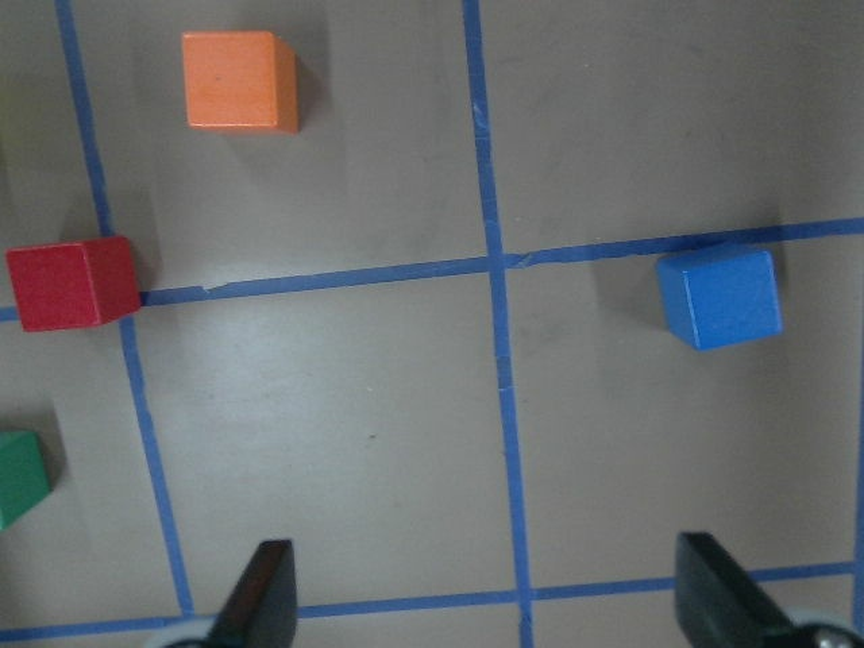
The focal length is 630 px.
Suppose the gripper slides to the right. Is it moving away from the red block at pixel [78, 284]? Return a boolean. True
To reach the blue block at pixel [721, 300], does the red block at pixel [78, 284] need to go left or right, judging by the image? Right
